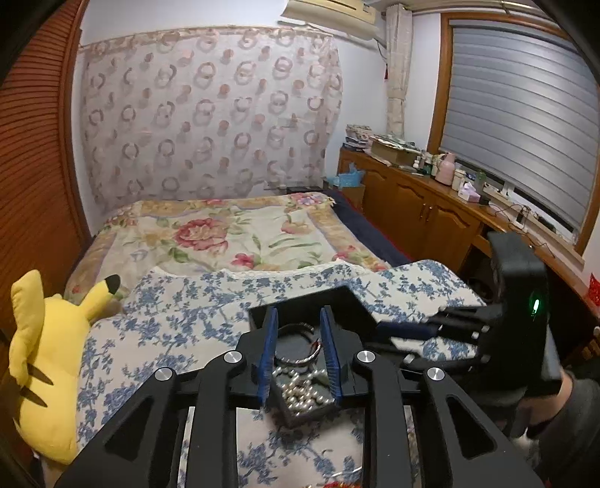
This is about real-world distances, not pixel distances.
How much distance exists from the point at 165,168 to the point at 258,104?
0.932m

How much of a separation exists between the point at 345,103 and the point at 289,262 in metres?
1.842

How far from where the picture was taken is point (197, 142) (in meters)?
1.587

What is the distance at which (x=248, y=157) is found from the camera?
6.027ft

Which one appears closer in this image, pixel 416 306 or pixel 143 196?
pixel 416 306

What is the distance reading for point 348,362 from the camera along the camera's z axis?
83 millimetres

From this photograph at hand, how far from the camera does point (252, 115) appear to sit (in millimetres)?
1635

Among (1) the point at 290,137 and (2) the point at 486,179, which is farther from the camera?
(1) the point at 290,137

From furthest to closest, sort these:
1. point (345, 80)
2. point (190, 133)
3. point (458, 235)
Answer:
1. point (345, 80)
2. point (190, 133)
3. point (458, 235)

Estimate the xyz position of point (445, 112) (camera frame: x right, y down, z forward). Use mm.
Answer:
(1236, -1207, 1383)

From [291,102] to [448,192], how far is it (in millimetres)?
1442

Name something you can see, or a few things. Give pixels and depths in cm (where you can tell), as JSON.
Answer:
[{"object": "bangle", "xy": [300, 359]}, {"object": "box", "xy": [349, 300], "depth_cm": 28.3}, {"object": "yellow plush toy", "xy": [41, 357]}, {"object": "floral blanket", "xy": [225, 233], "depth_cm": 100.6}, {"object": "cluttered wooden cabinet", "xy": [413, 195], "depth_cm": 144.3}]

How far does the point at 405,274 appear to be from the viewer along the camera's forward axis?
1.354 ft

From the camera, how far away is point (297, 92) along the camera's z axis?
162.6cm

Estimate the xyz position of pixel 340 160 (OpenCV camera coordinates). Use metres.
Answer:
(0.411, -0.956, 2.154)

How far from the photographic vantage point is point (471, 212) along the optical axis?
3.431ft

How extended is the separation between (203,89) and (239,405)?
6.584 ft

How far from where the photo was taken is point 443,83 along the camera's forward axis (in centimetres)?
123.4
